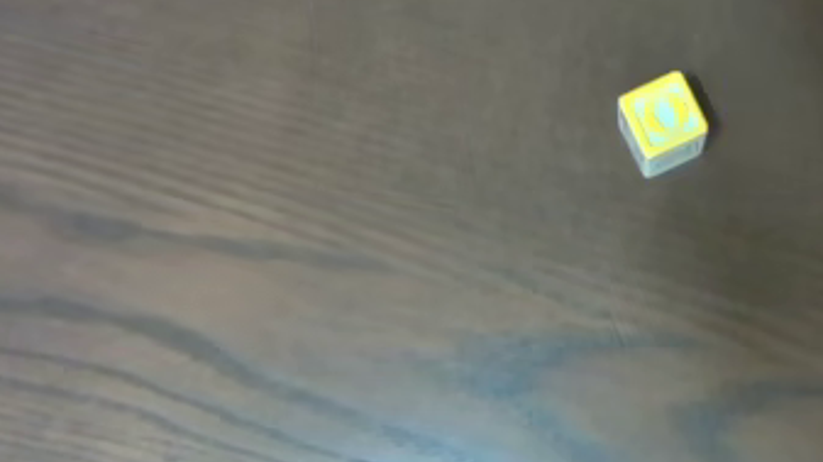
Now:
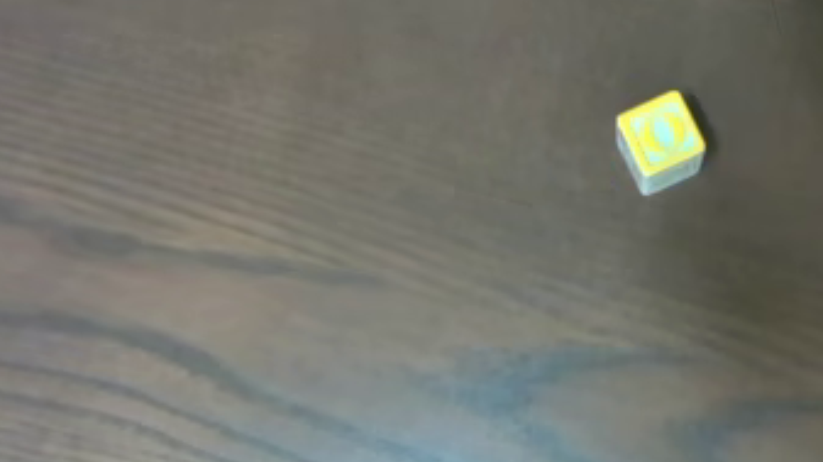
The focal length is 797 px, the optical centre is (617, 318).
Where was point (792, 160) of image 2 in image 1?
[795, 141]
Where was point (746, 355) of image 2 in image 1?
[749, 338]
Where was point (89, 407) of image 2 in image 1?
[90, 393]
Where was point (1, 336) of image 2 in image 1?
[1, 322]
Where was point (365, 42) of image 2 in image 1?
[364, 25]
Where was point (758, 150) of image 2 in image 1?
[761, 131]
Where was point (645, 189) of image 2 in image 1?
[647, 172]
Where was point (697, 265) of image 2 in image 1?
[700, 248]
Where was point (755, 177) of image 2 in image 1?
[758, 159]
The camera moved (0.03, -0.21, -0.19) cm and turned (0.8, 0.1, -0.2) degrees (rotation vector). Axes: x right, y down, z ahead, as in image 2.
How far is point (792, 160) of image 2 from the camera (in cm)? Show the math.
Match in image 1: (795, 141)
Lens distortion: small
With the camera's turn undone = (795, 141) rotated by (-0.8, -0.1, 0.2) degrees = (794, 153)
Disparity in y = 153 − 160 = -7 px, too small to triangulate
Depth ≈ 36.6 cm
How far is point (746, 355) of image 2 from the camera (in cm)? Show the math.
Match in image 1: (749, 338)
Lens distortion: small
With the camera's turn undone = (749, 338) rotated by (-0.8, -0.1, 0.2) degrees = (748, 350)
Disparity in y = 350 − 355 = -5 px, too small to triangulate
Depth ≈ 35.3 cm
